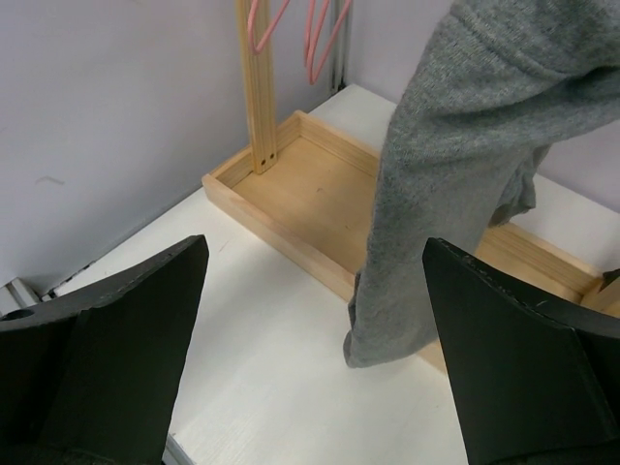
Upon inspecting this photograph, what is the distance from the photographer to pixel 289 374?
0.469m

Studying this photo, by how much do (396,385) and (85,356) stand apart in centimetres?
44.7

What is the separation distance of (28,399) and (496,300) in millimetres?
101

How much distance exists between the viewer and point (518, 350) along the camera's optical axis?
84mm

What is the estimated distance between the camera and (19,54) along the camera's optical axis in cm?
42.6

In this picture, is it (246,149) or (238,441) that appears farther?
(246,149)

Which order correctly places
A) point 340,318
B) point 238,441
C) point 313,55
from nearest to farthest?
point 238,441 → point 340,318 → point 313,55

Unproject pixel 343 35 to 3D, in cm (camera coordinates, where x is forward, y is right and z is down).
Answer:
(79.9, 6.7, -36.6)

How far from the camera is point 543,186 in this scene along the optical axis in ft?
2.216

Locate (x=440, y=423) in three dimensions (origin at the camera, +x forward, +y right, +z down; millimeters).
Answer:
(426, 150, 246)

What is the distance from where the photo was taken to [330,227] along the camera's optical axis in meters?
0.618

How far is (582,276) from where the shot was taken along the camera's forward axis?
1.640 ft

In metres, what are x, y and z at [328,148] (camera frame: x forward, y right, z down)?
(0.705, 0.032, -0.119)

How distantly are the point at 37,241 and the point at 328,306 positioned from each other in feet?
1.391

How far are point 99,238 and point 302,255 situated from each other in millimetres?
336

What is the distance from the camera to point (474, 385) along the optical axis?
0.107m

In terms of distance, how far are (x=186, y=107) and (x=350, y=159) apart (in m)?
0.288

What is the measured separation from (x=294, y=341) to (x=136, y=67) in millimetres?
429

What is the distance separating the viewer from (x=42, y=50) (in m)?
0.439

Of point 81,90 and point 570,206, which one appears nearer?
point 81,90

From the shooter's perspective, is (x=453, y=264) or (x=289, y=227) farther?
(x=289, y=227)

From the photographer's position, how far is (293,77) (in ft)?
2.576

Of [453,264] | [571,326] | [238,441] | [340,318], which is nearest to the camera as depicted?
[571,326]
